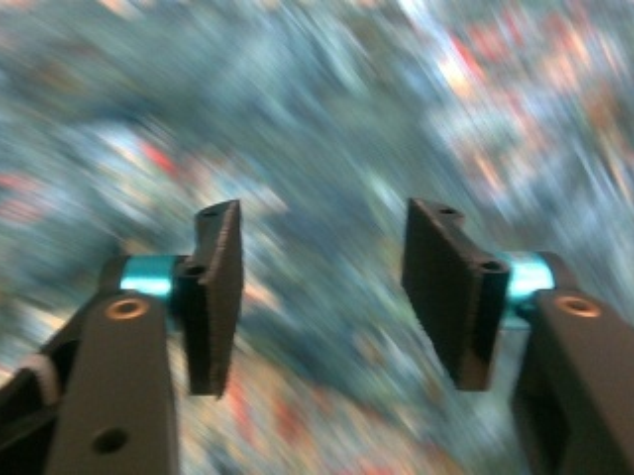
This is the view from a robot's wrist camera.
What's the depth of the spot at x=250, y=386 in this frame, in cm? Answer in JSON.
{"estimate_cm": 12.5}
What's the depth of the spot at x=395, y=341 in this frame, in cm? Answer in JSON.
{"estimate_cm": 13.3}
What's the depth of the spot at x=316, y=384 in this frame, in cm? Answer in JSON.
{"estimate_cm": 12.7}
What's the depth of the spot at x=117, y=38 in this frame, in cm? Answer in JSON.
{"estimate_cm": 17.5}
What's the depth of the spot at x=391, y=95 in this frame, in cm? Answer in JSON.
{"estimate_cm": 17.3}
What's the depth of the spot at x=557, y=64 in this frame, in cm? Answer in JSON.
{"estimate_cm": 18.8}
